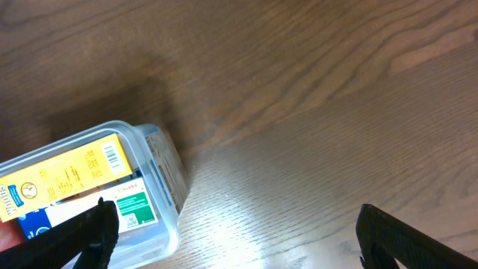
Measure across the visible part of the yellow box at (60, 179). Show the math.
Actual size ≈ 3.9 cm
Edges: (52, 158), (67, 197)
Size in the image = √((67 - 52)² + (197 - 158)²) = 42 px
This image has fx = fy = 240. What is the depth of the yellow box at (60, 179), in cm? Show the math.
Depth = focal length × actual size / size in the image = 240 × 3.9 / 42 = 22.3 cm
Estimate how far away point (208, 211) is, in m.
0.32
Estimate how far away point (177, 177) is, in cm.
28.1
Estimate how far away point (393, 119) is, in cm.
29.6
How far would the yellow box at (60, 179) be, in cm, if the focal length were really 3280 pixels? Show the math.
Depth = focal length × actual size / size in the image = 3280 × 3.9 / 42 = 304.6 cm
